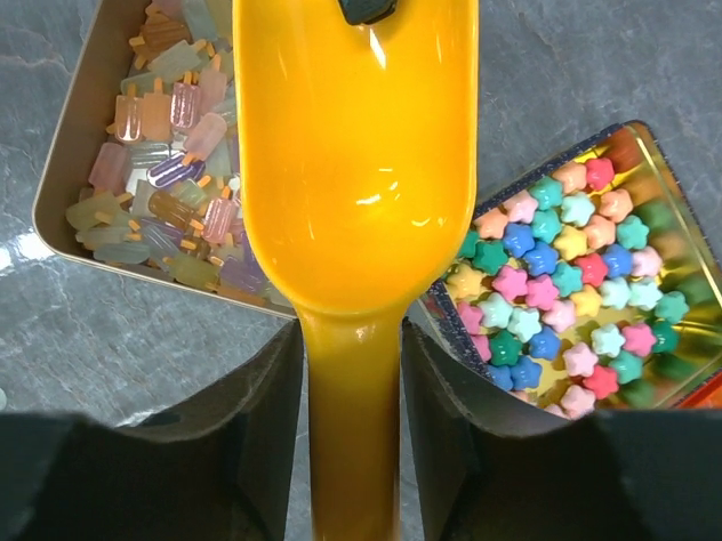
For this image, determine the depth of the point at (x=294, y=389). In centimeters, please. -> 12.7
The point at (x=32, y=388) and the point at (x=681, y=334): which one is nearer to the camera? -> point at (x=32, y=388)
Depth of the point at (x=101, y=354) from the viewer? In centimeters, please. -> 26.4
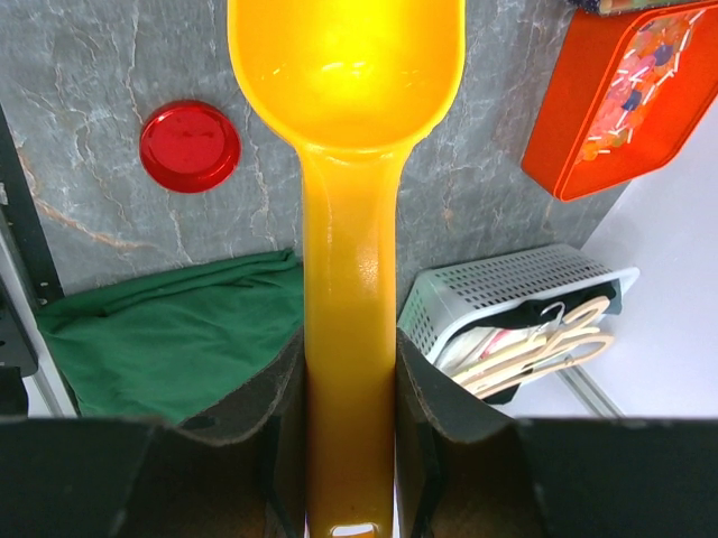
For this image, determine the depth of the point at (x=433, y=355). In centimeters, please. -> 47.8
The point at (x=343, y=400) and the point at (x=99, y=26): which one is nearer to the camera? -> point at (x=343, y=400)
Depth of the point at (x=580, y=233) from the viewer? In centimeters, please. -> 67.1
